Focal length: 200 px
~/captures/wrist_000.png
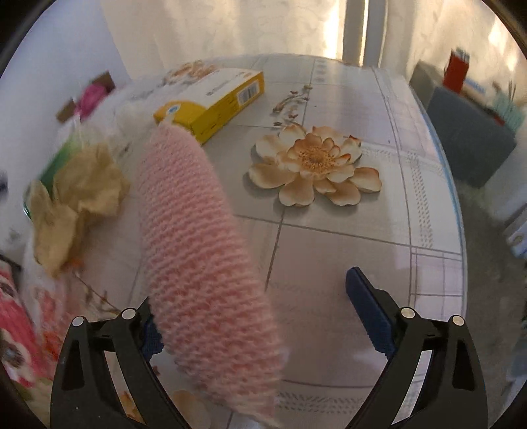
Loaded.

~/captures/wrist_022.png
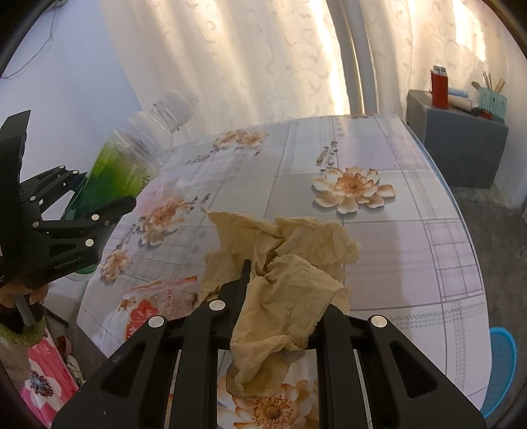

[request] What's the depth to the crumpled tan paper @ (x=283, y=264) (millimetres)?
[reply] 95
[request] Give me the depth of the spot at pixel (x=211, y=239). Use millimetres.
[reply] 255
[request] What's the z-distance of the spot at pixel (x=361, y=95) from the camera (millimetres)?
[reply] 772
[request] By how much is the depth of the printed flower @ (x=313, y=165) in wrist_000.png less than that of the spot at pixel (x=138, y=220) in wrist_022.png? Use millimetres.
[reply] 194
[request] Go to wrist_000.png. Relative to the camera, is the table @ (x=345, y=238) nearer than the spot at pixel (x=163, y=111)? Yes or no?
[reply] Yes
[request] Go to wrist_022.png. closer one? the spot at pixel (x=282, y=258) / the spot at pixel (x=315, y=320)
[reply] spot at pixel (x=315, y=320)
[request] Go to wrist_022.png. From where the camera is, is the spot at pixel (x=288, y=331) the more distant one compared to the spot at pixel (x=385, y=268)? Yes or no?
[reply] No
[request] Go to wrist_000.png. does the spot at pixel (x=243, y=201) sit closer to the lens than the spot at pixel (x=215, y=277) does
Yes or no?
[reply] No
